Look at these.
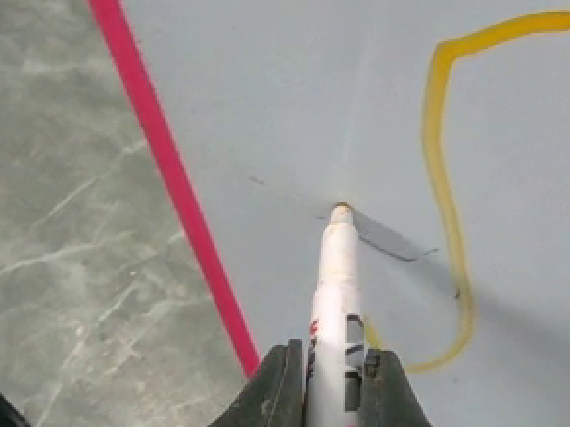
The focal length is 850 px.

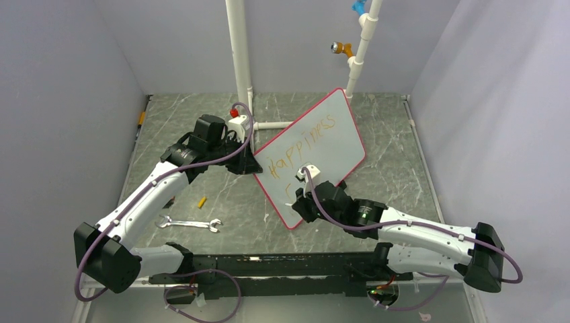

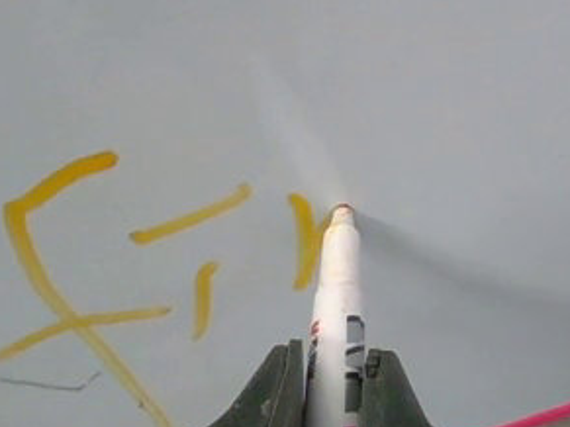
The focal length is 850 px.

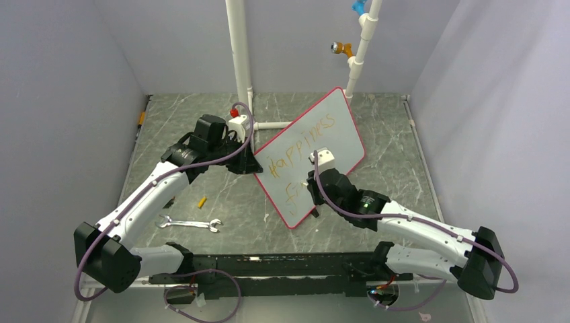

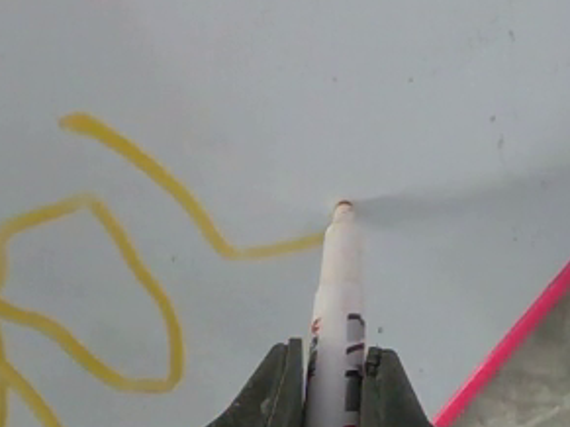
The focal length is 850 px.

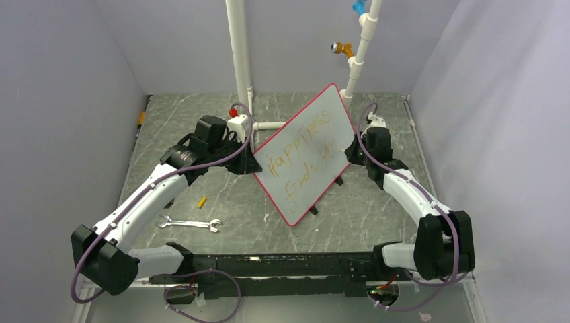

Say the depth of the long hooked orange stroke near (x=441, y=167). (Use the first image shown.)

about 18.1 centimetres

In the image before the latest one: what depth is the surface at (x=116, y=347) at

about 21.0 centimetres

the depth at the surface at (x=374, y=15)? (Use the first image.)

about 16.2 centimetres

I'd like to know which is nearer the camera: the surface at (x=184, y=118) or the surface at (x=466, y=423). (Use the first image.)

the surface at (x=184, y=118)

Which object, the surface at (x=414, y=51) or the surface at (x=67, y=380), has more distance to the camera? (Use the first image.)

the surface at (x=67, y=380)

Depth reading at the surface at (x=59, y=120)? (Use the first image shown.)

about 32.2 centimetres

